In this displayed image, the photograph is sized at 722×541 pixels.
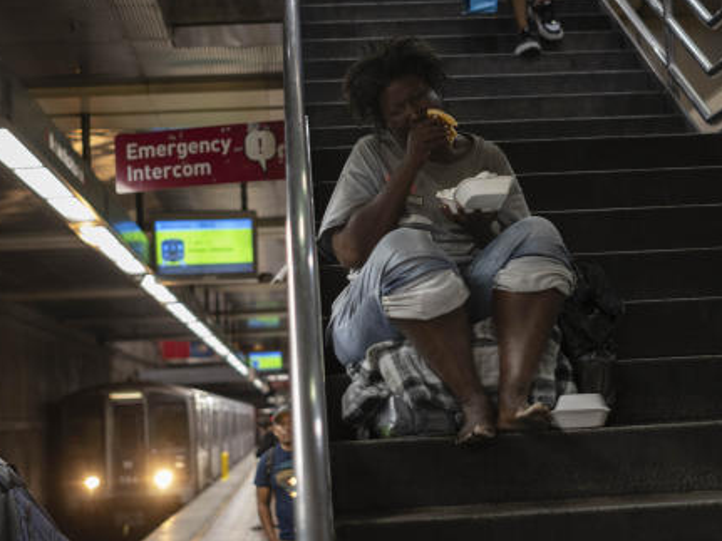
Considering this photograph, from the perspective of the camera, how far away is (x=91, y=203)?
35.3 feet

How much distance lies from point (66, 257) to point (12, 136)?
20.9 feet

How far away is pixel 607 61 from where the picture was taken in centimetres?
704

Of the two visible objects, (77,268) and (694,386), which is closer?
(694,386)

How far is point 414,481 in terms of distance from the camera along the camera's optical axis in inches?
139

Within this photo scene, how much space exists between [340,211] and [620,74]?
3285 millimetres

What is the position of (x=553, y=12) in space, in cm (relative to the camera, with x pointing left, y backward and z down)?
(-109, -747, -146)

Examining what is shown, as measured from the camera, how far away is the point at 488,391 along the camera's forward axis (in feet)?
12.1

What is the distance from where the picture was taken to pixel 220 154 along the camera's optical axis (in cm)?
1181

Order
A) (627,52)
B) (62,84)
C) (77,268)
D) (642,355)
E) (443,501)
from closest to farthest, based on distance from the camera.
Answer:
1. (443,501)
2. (642,355)
3. (627,52)
4. (62,84)
5. (77,268)

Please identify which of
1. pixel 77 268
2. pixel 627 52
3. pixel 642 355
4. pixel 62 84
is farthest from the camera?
pixel 77 268

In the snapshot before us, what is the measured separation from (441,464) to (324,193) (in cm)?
185

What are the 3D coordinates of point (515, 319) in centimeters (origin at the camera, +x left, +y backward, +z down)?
(-41, -357, 13)

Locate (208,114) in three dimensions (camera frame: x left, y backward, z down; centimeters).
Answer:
(174, -1544, -179)

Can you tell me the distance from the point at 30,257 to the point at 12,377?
503 centimetres

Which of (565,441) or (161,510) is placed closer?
(565,441)

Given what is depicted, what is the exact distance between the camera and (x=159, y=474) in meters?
23.0

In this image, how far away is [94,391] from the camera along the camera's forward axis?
22.1 meters

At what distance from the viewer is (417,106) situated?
3.99 metres

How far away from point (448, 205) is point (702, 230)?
1.38 metres

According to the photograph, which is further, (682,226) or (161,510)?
(161,510)

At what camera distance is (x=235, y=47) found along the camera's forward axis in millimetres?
11955

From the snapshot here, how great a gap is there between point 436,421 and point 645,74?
374cm
